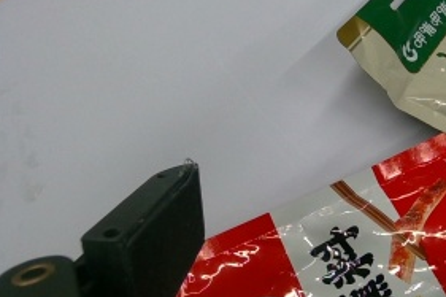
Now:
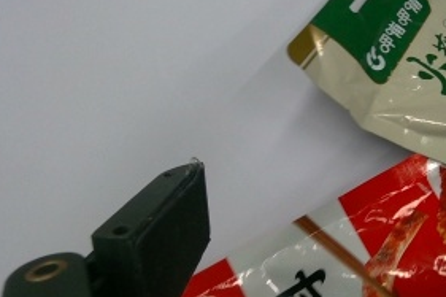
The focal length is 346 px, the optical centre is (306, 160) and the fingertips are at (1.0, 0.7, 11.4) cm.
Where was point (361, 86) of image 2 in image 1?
[397, 73]
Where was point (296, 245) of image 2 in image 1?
[331, 206]
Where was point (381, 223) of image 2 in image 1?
[410, 189]
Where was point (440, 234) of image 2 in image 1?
out of view
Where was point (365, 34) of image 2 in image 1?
[402, 29]
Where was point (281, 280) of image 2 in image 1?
[317, 235]
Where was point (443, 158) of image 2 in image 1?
out of view
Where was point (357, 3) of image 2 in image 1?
[396, 3]
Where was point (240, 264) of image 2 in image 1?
[280, 220]
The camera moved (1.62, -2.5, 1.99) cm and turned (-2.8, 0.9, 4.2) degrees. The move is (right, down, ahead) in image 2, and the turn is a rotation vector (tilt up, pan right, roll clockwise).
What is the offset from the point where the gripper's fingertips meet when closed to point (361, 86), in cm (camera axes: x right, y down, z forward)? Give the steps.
Match in image 1: (397, 73)
Lens distortion: small
With the camera's turn undone = (397, 73) rotated by (2.8, -0.9, -4.2) degrees = (385, 49)
Shift in y = 49 − 86 = -37 px
Pixels from centre = 49 − 160 = -111 px
Depth = (focal length × move down − pixels from centre × move ahead) / shift = (346 × (-2.5) − (-111) × 1.99) / (-37) = (-865 − (-220.89)) / (-37) = -644.11 / (-37) = 17.4 cm
Right of the camera = (x − centre x) × depth / focal length = (361 − 306) × 17.4 / 346 = 2.8 cm
Down from the camera = (y − centre y) × depth / focal length = (86 − 160) × 17.4 / 346 = -3.7 cm
From the fingertips = (right, down, depth) − fingertips = (2.8, -3.7, 17.4) − (1.0, 0.7, 11.4) = (1.8, -4.4, 6.0) cm
Between the fingers? no
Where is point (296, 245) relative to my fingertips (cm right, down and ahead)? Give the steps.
Match in image 1: (331, 206)
Lens distortion: small
With the camera's turn undone = (331, 206) rotated by (2.8, -0.9, -4.2) degrees = (328, 187)
Shift in y = 187 − 245 = -58 px
Pixels from centre = 187 − 160 = 27 px
Depth = (focal length × move down − pixels from centre × move ahead) / shift = (346 × (-2.5) − 27 × 1.99) / (-58) = (-865 − 53.73) / (-58) = -918.73 / (-58) = 15.8 cm
Right of the camera = (x − centre x) × depth / focal length = (296 − 306) × 15.8 / 346 = -0.5 cm
Down from the camera = (y − centre y) × depth / focal length = (245 − 160) × 15.8 / 346 = 3.9 cm
From the fingertips = (right, down, depth) − fingertips = (-0.5, 3.9, 15.8) − (1.0, 0.7, 11.4) = (-1.5, 3.2, 4.4) cm
Between the fingers? no
